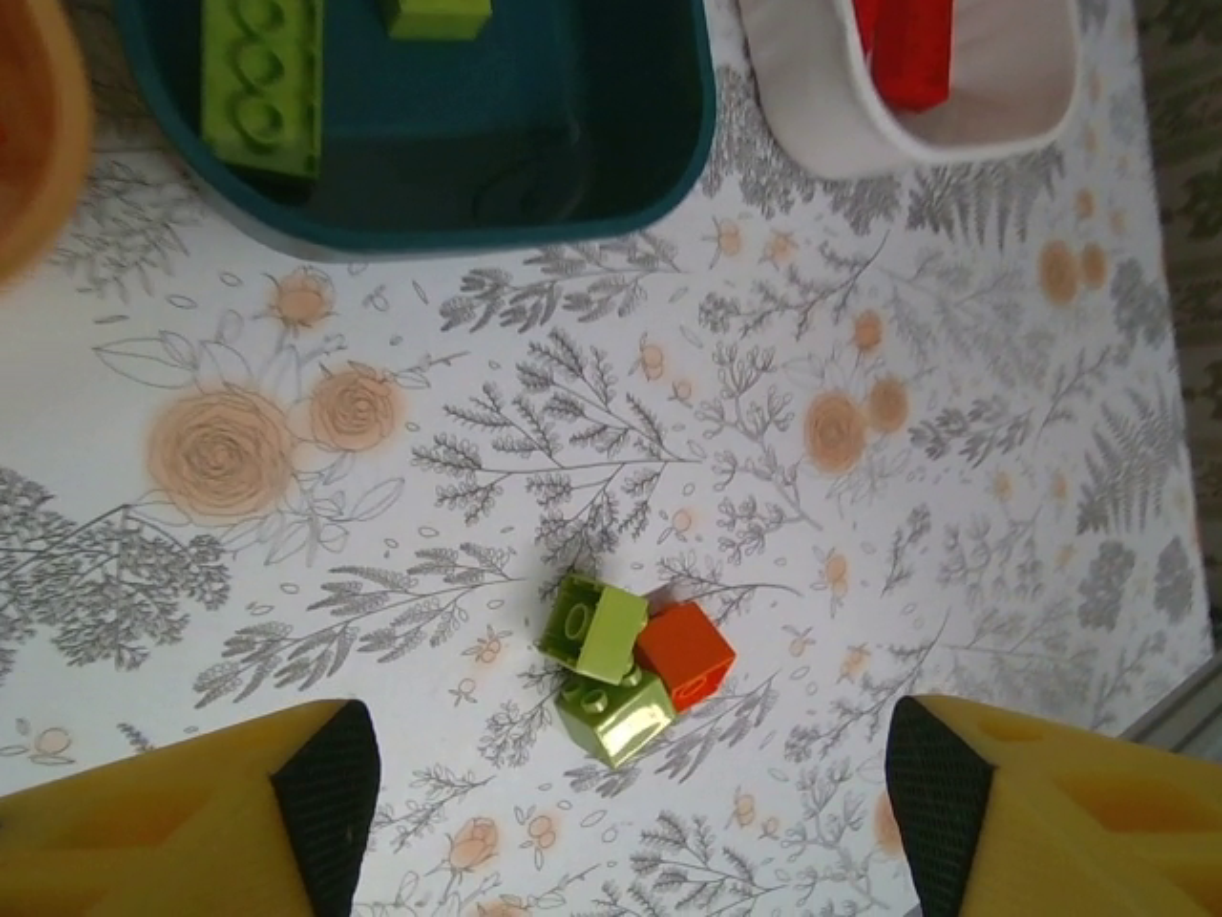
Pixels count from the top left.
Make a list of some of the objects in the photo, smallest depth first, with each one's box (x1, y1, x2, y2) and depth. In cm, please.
- green toy block: [200, 0, 323, 178]; 22.0 cm
- green toy block: [538, 575, 647, 684]; 25.6 cm
- green toy block: [556, 667, 676, 768]; 26.0 cm
- dark teal bin: [115, 0, 716, 258]; 28.1 cm
- red toy block: [634, 602, 735, 713]; 28.6 cm
- red toy block: [871, 0, 955, 111]; 35.5 cm
- white plastic container: [739, 0, 1081, 180]; 36.9 cm

